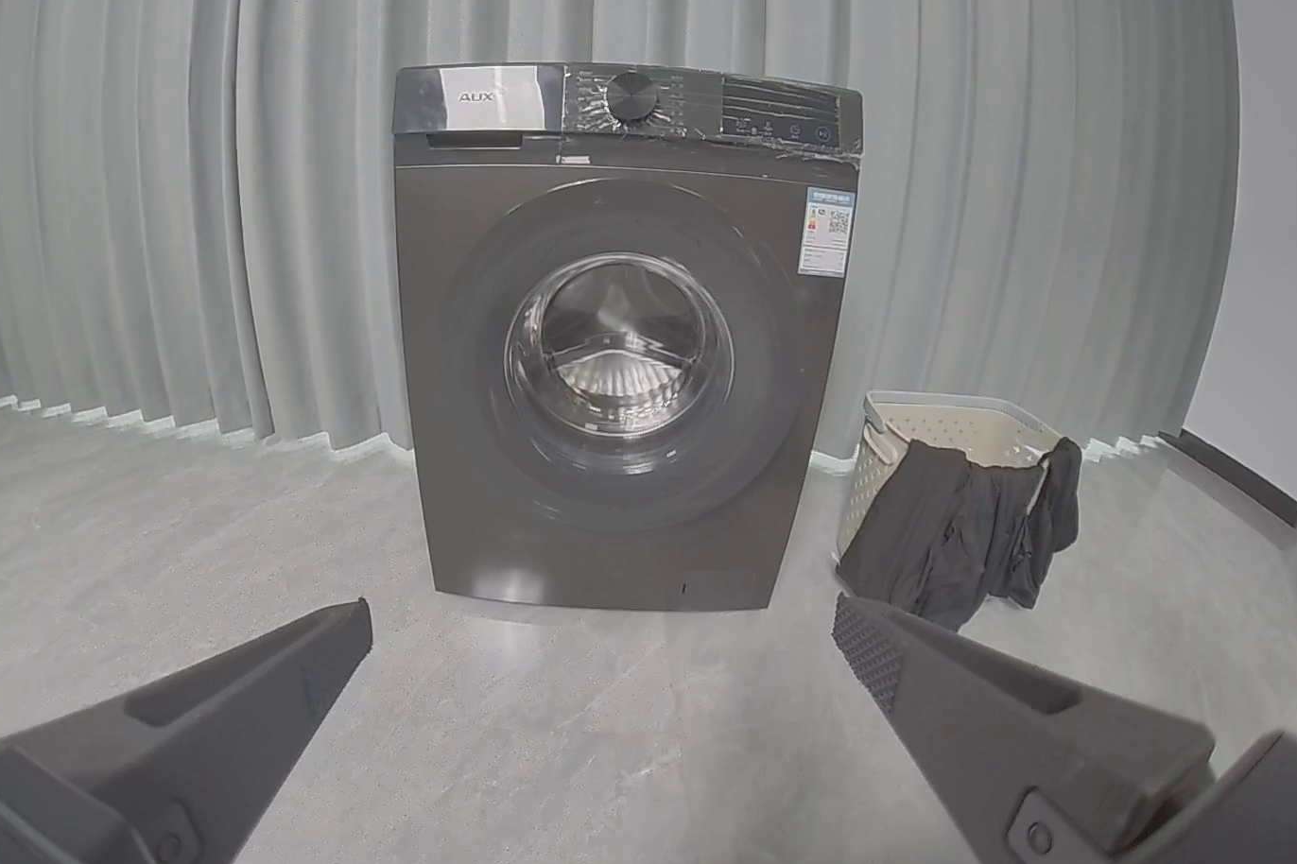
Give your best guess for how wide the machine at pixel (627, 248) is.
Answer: Best guess: 589 millimetres.
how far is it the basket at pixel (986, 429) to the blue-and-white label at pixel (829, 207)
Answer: My estimate is 727 millimetres.
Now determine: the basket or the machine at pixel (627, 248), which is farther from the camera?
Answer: It would be the basket.
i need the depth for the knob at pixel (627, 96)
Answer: Maybe 529 millimetres.
